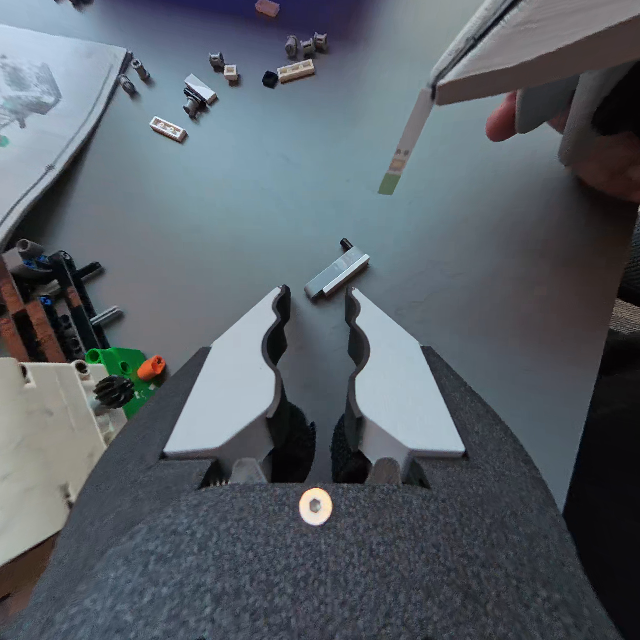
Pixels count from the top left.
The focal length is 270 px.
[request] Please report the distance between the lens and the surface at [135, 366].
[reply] About 14.1 centimetres.
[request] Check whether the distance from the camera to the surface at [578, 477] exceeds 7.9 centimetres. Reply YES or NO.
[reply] YES.
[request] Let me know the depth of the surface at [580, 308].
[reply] Its depth is about 14.6 centimetres.
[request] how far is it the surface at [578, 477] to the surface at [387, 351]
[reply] My estimate is 15.6 centimetres.
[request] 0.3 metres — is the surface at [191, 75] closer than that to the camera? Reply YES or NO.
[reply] YES.
